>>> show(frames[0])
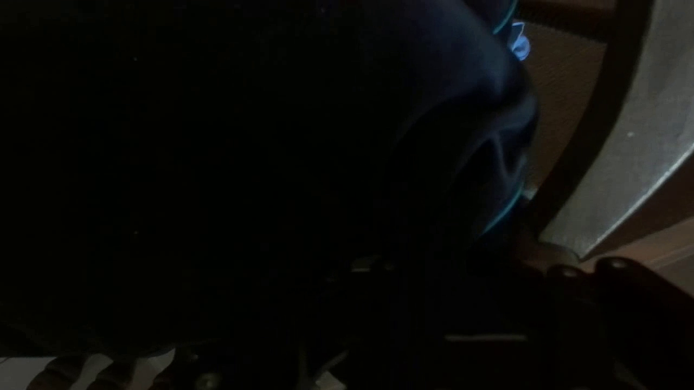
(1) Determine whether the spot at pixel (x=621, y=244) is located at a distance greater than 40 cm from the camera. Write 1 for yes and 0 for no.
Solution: 1
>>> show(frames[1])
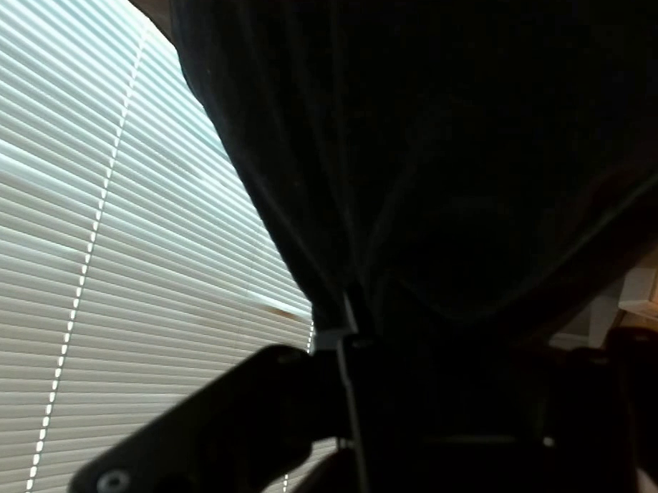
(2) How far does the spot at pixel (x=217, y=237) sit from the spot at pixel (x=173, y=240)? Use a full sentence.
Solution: A string stretched from the spot at pixel (x=173, y=240) to the spot at pixel (x=217, y=237) would measure 15.5 cm.
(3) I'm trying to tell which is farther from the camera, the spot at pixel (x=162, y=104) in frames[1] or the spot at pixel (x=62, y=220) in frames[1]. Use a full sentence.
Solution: Between the spot at pixel (x=162, y=104) in frames[1] and the spot at pixel (x=62, y=220) in frames[1], the object deeper in the scene is the spot at pixel (x=162, y=104) in frames[1].
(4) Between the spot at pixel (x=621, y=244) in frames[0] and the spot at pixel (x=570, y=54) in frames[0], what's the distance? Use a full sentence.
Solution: As the crow flies, the spot at pixel (x=621, y=244) in frames[0] to the spot at pixel (x=570, y=54) in frames[0] is 38.4 cm.
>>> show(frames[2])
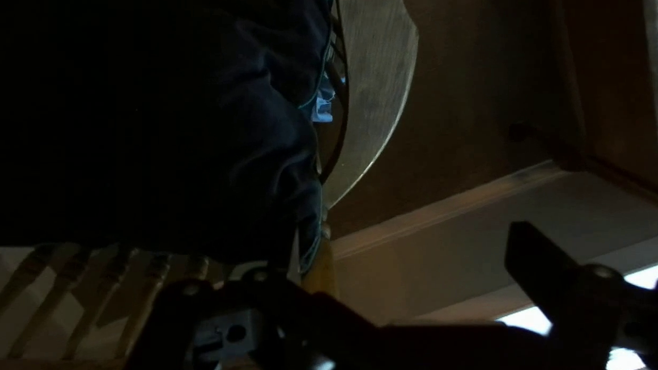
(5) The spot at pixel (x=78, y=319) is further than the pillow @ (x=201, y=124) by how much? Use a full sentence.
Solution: How much farther the spot at pixel (x=78, y=319) is than the pillow @ (x=201, y=124) from the camera: 5.4 cm.
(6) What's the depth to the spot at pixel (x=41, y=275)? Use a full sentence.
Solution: Measured from the camera, the spot at pixel (x=41, y=275) is 43.5 cm away.
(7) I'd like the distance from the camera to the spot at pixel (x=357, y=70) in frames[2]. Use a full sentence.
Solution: From the lens, the spot at pixel (x=357, y=70) in frames[2] is about 33.1 cm away.
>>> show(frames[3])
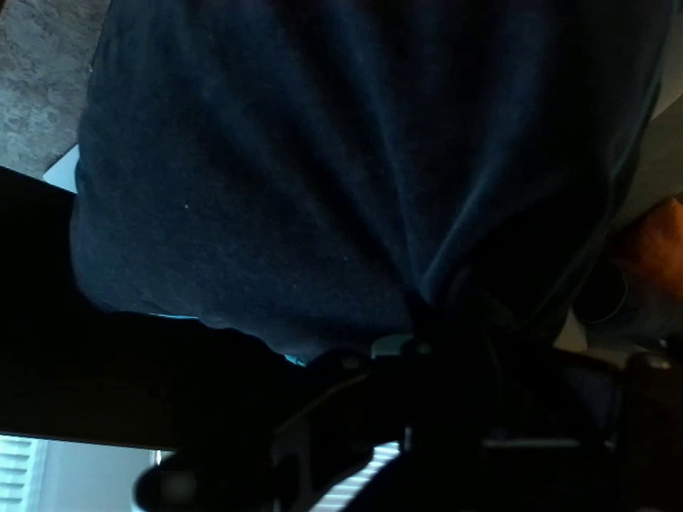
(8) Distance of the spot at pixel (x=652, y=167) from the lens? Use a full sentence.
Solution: The spot at pixel (x=652, y=167) sits 130.6 cm from the camera.
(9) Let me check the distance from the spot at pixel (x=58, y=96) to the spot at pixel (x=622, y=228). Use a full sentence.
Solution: Taking depth into account, the spot at pixel (x=58, y=96) and the spot at pixel (x=622, y=228) are 146.4 cm apart.
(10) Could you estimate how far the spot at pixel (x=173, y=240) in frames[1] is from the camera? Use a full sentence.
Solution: The estimated depth of the spot at pixel (x=173, y=240) in frames[1] from the camera is 104.6 cm.
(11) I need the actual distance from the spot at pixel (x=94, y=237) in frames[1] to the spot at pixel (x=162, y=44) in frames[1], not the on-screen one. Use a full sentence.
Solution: The vector from the spot at pixel (x=94, y=237) in frames[1] to the spot at pixel (x=162, y=44) in frames[1] has a length of 38.9 cm.
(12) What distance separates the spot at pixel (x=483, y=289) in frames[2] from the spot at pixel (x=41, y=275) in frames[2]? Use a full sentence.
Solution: Measured point to point, the spot at pixel (x=483, y=289) in frames[2] and the spot at pixel (x=41, y=275) in frames[2] are 71.8 cm apart.
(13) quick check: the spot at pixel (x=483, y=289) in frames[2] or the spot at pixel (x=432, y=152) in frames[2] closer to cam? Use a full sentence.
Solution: Comparing the spot at pixel (x=483, y=289) in frames[2] and the spot at pixel (x=432, y=152) in frames[2], the smaller distance from the camera belongs to the spot at pixel (x=483, y=289) in frames[2].
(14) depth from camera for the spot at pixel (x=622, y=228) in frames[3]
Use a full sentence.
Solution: Measured from the camera, the spot at pixel (x=622, y=228) in frames[3] is 152.6 cm away.
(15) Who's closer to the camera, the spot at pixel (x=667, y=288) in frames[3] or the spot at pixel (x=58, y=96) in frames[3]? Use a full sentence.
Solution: Between the spot at pixel (x=667, y=288) in frames[3] and the spot at pixel (x=58, y=96) in frames[3], the one that comes first in depth is the spot at pixel (x=58, y=96) in frames[3].
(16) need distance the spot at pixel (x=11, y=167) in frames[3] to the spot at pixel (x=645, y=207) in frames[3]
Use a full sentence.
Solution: From the spot at pixel (x=11, y=167) in frames[3] to the spot at pixel (x=645, y=207) in frames[3] it is 148.1 cm.
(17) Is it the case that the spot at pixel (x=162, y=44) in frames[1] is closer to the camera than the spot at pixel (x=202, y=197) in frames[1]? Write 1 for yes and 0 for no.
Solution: 1
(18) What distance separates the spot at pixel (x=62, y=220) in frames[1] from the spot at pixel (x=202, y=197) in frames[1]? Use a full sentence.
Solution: The spot at pixel (x=62, y=220) in frames[1] and the spot at pixel (x=202, y=197) in frames[1] sit about 36.1 cm from each other.
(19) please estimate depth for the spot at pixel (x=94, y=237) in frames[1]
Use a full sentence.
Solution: The spot at pixel (x=94, y=237) in frames[1] lies at roughly 85.6 cm from the camera.
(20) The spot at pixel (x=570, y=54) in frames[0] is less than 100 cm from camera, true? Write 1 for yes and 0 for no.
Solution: 1
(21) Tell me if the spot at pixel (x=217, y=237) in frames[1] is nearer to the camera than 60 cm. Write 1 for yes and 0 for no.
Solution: 0
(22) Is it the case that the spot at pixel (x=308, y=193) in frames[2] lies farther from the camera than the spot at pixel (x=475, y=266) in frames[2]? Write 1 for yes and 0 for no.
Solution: 0
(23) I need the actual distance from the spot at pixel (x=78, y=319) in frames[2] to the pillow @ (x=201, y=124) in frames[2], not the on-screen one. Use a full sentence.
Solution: The distance from the spot at pixel (x=78, y=319) in frames[2] to the pillow @ (x=201, y=124) in frames[2] is 24.0 cm.
